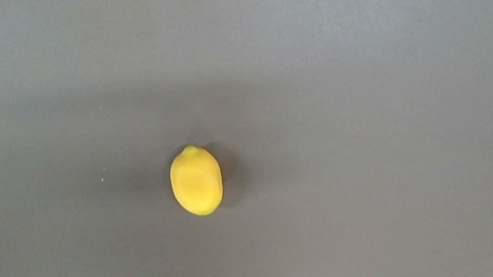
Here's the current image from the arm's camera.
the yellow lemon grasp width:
0.060 meters
